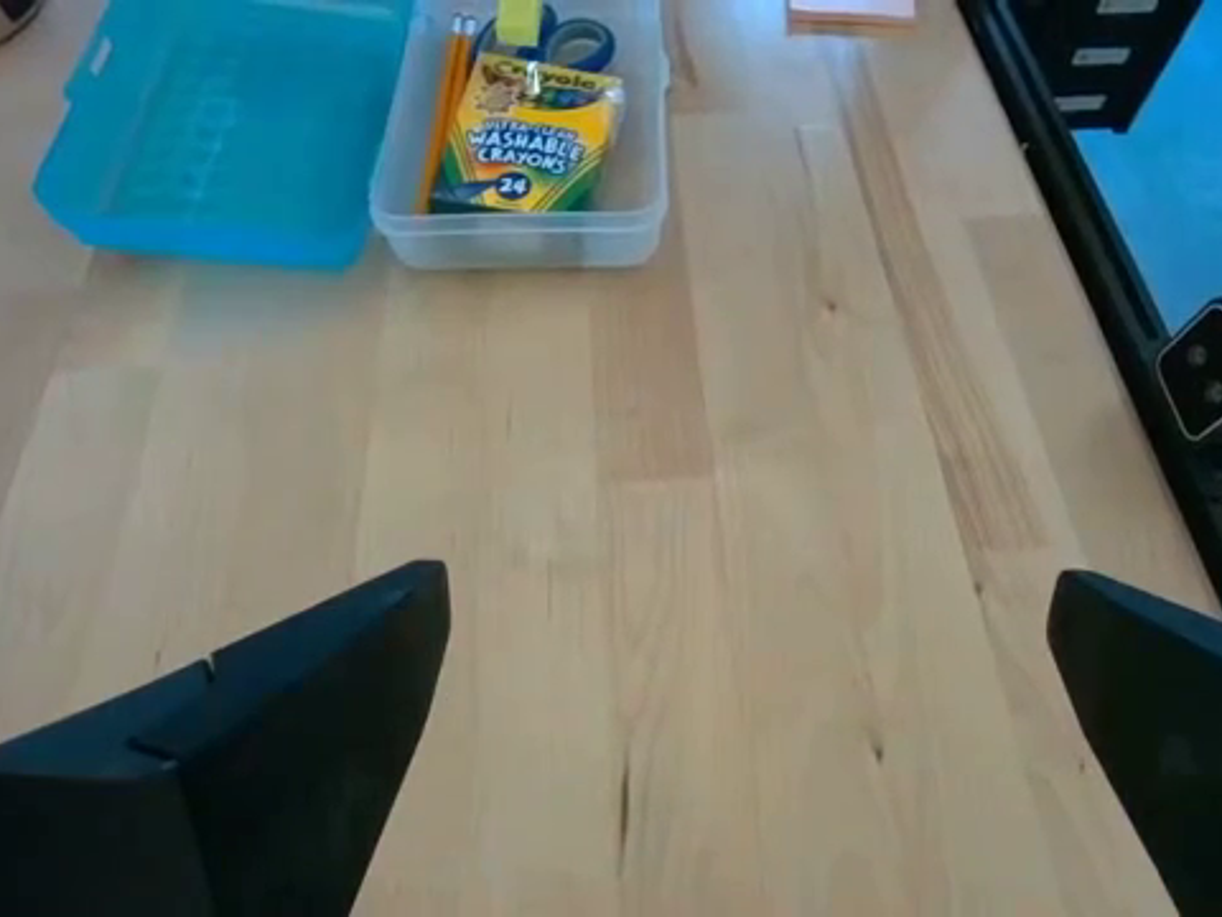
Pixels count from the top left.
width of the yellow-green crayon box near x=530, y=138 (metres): 0.07
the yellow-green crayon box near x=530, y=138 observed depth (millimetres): 380
